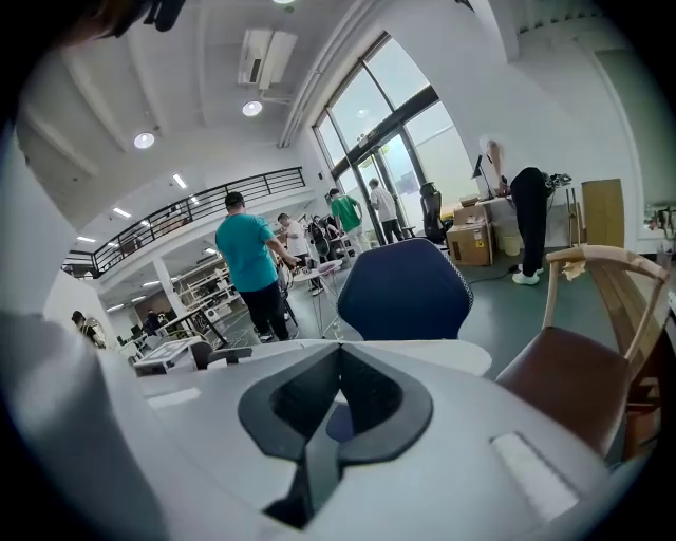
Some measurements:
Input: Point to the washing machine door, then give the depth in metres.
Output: I can't see the washing machine door here.
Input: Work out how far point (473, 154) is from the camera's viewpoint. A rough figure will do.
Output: Along the camera's viewing axis, point (473, 154) is 1.5 meters out.
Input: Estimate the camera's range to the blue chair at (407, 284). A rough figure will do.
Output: The picture puts the blue chair at (407, 284) at a depth of 0.5 meters.
